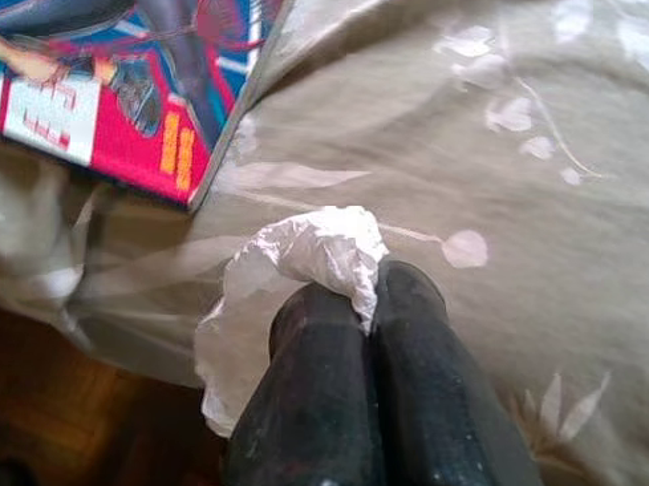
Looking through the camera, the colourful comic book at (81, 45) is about 10.3 in away.
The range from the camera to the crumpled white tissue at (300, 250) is 3.6 in.
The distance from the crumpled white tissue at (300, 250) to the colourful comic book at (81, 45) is 8.8 in.
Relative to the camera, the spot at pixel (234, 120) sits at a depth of 10.4 in.
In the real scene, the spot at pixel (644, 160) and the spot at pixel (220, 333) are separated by 10.2 in, point to point.
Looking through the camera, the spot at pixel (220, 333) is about 4.7 in away.
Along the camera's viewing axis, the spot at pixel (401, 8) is 11.1 in out.
